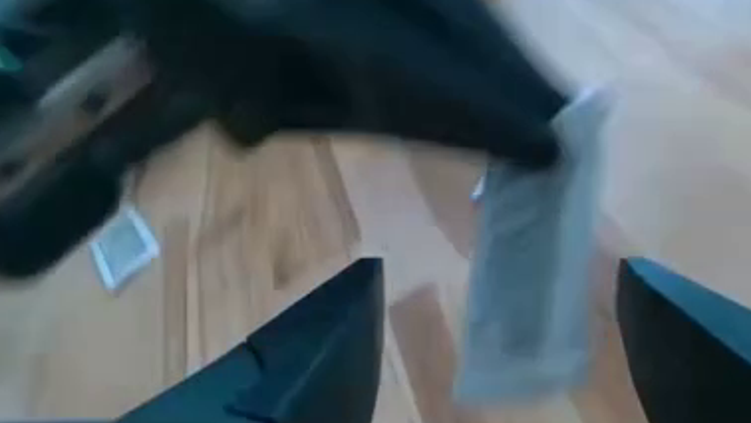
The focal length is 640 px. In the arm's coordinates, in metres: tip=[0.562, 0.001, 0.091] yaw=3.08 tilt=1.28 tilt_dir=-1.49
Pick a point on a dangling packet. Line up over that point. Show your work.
Dangling packet: at (527, 261)
Going straight down, the gripper lands at: (514, 289)
Error right in the image ≈ 0.004 m
Error up in the image ≈ 0.003 m
Image right, in the arm's axes = (cos(yaw), sin(yaw)) = (cos(3.08), sin(3.08)) = (-0.998, 0.062)
Image up, in the arm's axes = (-sin(yaw), cos(yaw)) = (-0.062, -0.998)
Move = error right × image right + error up × image up = 0.004 × (-0.998, 0.062) + 0.003 × (-0.062, -0.998) = (-0.004, -0.003) m
New position = tip + move = (0.562, 0.001) + (-0.004, -0.003) = (0.558, -0.002) m
Length of the move = √((-0.004)² + (-0.003)²) = 0.005 m
Lined up to begin with (within 0.02 m)? 0.005 < 0.02, so yes
